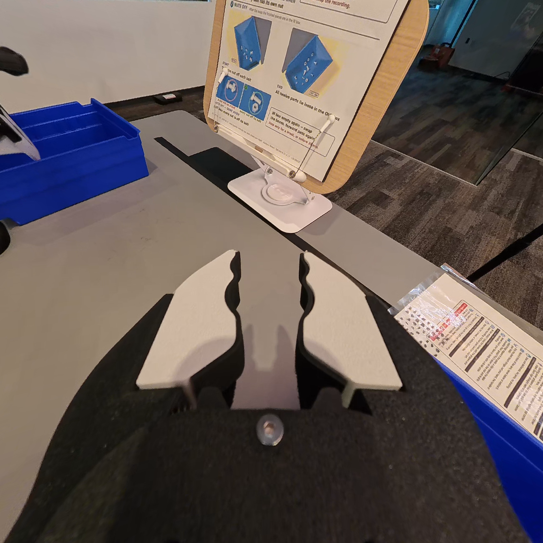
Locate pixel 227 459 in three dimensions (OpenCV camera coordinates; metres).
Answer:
(-0.009, 0.037, 0.044)

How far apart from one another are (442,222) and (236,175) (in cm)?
178.9

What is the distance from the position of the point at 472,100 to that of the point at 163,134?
5235 millimetres

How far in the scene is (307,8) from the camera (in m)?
0.296

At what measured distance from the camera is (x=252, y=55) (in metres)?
0.361

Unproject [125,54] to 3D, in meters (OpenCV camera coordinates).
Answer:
(-1.416, -2.109, 2.213)

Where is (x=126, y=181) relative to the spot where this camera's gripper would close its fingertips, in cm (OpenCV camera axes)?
(-33.3, -19.8, 38.2)

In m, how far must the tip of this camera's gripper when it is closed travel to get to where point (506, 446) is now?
0.316

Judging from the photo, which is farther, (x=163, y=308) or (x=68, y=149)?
(x=68, y=149)

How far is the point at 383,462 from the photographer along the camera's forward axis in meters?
0.044

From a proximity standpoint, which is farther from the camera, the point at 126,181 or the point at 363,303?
the point at 126,181

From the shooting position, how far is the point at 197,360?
67mm

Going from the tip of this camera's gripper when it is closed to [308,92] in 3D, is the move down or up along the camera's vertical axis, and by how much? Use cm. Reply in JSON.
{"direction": "up", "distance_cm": 24.7}

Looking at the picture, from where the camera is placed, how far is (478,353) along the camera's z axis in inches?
14.24

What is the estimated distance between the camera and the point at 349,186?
1907 millimetres

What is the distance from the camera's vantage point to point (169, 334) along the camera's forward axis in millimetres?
75

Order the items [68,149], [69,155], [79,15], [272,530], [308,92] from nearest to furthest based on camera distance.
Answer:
[272,530], [308,92], [69,155], [68,149], [79,15]

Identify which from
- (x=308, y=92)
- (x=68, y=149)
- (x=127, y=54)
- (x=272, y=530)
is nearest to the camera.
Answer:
(x=272, y=530)

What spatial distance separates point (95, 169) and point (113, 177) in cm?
4.1

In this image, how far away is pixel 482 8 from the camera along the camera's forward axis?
4015 mm

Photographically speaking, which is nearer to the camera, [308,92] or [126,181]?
[308,92]

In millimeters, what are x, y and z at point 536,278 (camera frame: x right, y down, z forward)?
(1698, 46, 1458)

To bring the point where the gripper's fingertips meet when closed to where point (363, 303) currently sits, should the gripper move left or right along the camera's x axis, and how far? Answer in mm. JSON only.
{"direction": "right", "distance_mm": 37}

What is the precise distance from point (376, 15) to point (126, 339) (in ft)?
1.310

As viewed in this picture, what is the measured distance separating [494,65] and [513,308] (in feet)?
18.730

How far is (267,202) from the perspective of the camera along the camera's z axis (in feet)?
1.746

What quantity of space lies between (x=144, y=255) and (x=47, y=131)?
41.2 centimetres
